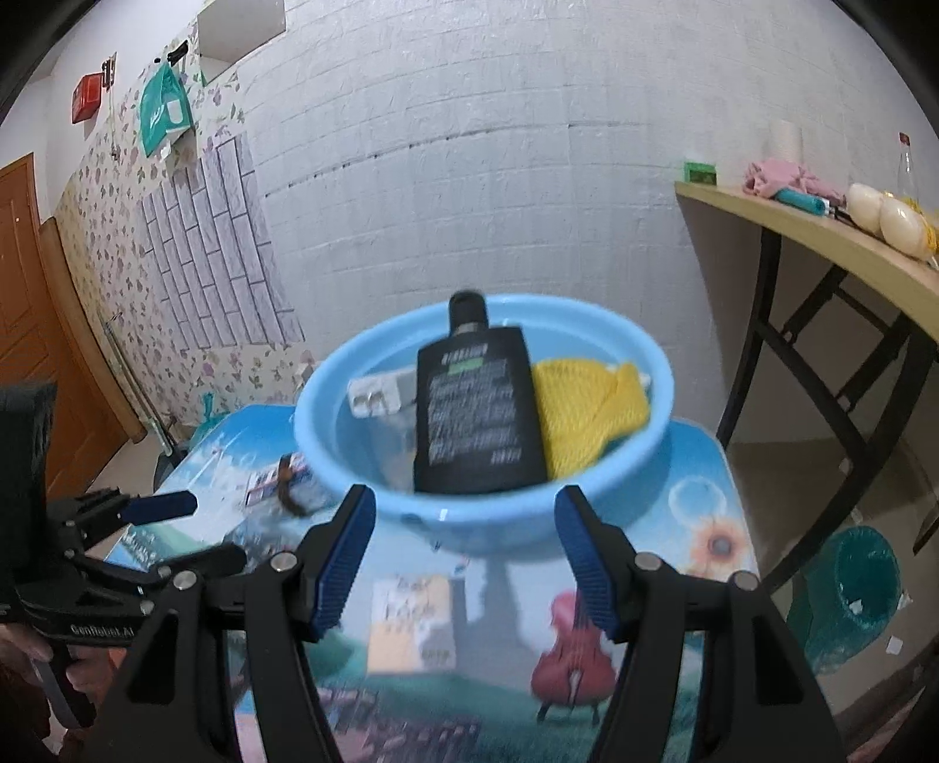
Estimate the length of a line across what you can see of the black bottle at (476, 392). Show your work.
True size ≈ 6.0 cm
Opposite edges: (416, 392), (534, 392)
Size in the image = 534 - 416 = 118 px
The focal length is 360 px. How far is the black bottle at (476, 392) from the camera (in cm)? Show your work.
Depth = focal length × true size / size in the image = 360 × 6.0 / 118 = 18.3 cm
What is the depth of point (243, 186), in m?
0.650
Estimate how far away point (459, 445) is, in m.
0.166
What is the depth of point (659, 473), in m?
0.251
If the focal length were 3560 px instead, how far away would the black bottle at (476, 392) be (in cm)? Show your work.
Depth = focal length × true size / size in the image = 3560 × 6.0 / 118 = 181.0 cm
